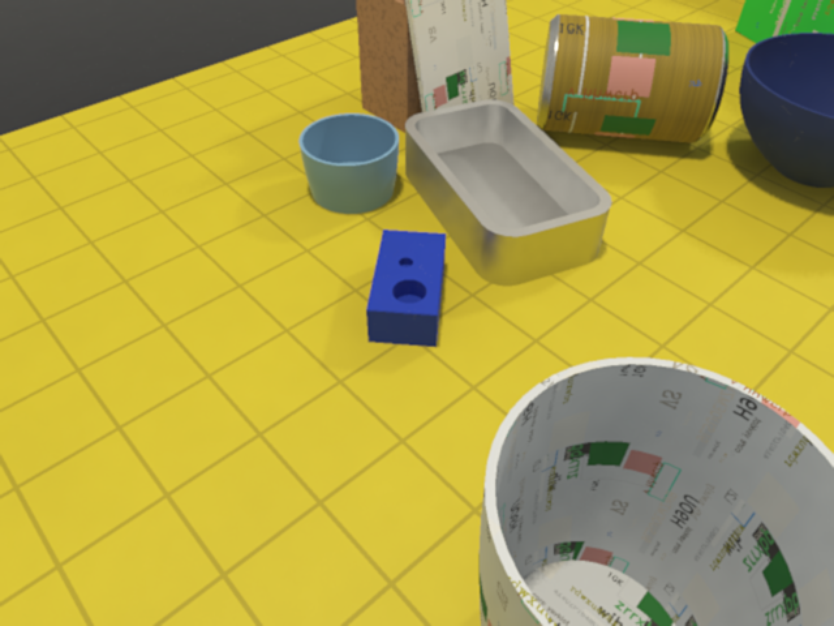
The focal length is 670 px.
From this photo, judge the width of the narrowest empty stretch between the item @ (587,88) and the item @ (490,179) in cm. 2.0
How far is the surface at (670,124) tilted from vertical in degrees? 18
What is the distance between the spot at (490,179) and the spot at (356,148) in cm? 8.9
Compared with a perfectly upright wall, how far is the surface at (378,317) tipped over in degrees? 2
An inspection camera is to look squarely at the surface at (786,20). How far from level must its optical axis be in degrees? 0
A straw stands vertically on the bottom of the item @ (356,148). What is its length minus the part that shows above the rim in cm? 3.2
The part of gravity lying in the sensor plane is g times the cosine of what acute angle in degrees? 45
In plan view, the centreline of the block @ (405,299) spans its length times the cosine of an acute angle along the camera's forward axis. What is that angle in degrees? 5
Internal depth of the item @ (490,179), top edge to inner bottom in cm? 2.8
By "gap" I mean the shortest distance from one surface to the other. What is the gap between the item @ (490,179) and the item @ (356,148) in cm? 0.7
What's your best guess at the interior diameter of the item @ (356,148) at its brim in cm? 5.5
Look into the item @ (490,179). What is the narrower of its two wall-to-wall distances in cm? 6.4
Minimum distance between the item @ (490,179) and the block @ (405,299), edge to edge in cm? 1.3
